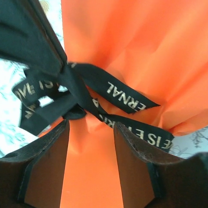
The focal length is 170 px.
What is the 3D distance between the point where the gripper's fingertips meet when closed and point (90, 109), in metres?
0.017

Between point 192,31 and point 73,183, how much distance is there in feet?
0.612

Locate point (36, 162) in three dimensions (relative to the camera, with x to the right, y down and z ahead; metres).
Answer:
(-0.025, 0.021, 0.061)

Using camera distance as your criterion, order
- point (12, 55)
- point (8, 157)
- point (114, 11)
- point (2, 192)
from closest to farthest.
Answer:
point (2, 192), point (8, 157), point (12, 55), point (114, 11)

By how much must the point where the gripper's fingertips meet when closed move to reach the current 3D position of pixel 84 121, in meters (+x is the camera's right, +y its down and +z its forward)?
(-0.010, 0.000, 0.039)

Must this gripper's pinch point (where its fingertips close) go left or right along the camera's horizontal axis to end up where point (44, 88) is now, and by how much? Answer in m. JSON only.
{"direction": "left", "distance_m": 0.045}

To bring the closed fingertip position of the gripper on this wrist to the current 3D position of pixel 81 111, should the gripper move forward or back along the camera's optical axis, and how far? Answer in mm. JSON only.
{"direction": "forward", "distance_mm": 26}

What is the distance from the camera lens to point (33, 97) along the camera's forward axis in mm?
158

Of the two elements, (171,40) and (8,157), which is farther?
(171,40)

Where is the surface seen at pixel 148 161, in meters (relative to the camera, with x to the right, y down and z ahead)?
(0.016, 0.021, 0.062)

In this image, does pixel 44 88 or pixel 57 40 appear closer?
pixel 57 40

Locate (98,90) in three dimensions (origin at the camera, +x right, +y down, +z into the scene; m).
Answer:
(-0.006, -0.014, 0.179)

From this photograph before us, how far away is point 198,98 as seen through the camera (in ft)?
0.512

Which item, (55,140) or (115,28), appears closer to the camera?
(55,140)

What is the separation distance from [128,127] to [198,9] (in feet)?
0.433

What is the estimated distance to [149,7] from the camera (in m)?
0.199

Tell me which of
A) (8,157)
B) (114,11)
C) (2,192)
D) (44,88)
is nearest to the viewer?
(2,192)

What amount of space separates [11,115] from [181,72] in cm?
28.0

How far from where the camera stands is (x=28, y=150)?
3.14 inches

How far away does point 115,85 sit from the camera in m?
0.177

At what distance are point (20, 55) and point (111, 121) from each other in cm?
9.9

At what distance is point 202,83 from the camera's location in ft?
0.513

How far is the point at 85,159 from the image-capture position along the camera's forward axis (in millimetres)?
177

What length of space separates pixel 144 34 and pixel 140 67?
43 millimetres

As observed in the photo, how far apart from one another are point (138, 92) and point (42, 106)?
10.0cm

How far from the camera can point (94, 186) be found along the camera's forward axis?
16.5 centimetres

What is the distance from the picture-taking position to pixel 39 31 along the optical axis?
11.0cm
